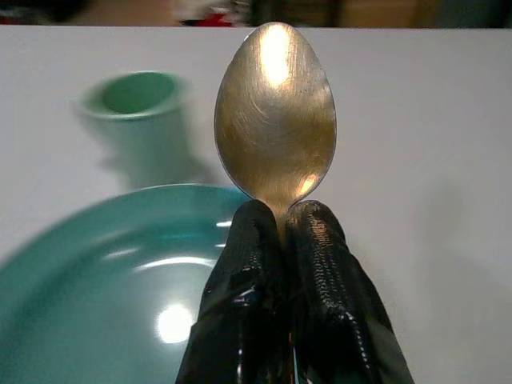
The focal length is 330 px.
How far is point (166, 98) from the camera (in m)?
0.264
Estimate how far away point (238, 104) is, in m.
0.114
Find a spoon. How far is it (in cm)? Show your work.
Location: (274, 108)
Edge pixels: (236, 184), (316, 56)
Size in the image = sqrt((316 - 236)**2 + (184 - 56)**2) = 151 px
Real size ~ 5.4 cm
Distance from the camera = focal length * real size / size in the image = 330 * 5.4 / 151 = 11.8 cm
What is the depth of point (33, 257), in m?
0.189
